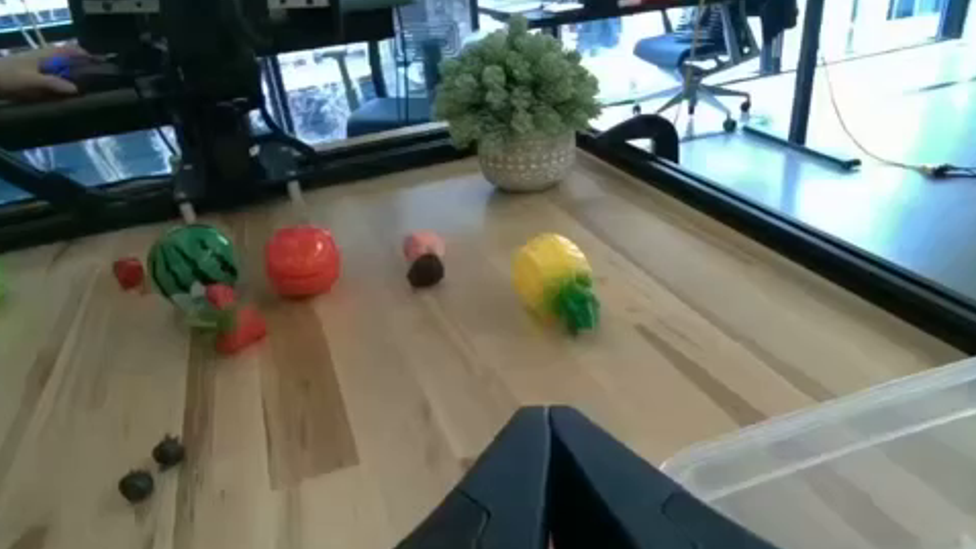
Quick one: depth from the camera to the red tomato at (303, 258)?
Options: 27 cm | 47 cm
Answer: 47 cm
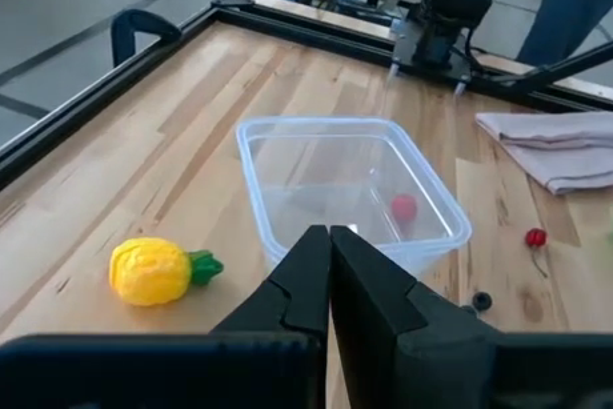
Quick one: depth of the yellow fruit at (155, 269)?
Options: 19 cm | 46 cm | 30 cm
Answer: 30 cm
